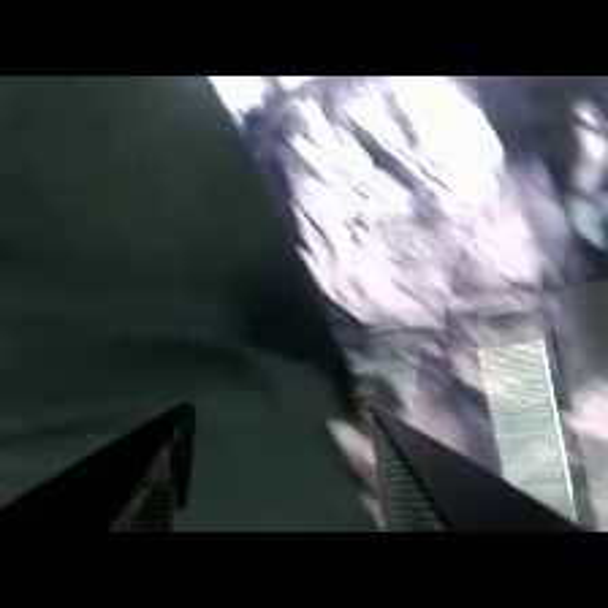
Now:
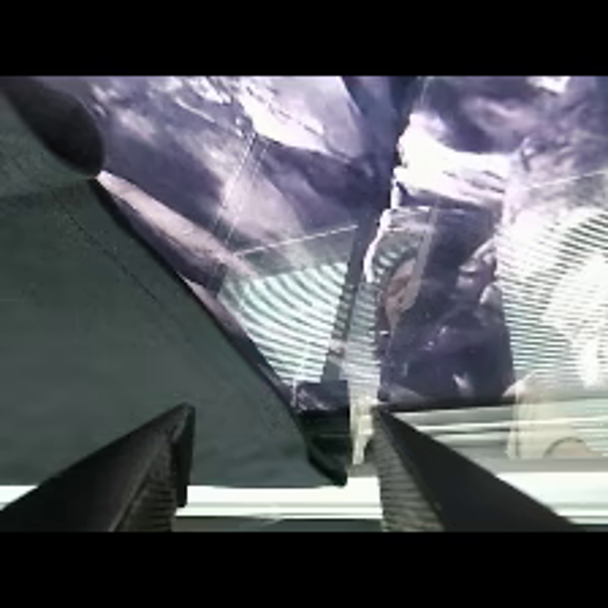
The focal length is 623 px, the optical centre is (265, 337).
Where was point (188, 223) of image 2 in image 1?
[357, 436]
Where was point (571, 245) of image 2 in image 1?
out of view
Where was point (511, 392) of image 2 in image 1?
out of view
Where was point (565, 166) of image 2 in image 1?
out of view
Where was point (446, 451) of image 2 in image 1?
on the gripper
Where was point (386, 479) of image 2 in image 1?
on the gripper
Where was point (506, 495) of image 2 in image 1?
on the gripper
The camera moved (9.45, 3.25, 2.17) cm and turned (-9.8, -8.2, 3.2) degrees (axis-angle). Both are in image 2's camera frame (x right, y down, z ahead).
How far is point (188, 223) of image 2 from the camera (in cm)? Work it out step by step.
Match in image 1: (357, 436)
Lens distortion: small
Corrected for the turn = (357, 436) rotated by (9.8, 8.2, -3.2) degrees = (452, 322)
Parallax in x = 452 - 188 = 264 px
Pixels from centre = 452 - 265 = 187 px
Depth = (focal length * move right - pixels from centre * move ahead) / parallax = (623 * 9.45 - 187 * 2.17) / 264 = (5887.35 - 405.79) / 264 = 5481.56 / 264 = 20.8 cm
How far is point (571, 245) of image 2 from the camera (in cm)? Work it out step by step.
Match in image 1: out of view, so can't triangulate
Depth by eye: about 17.8 cm
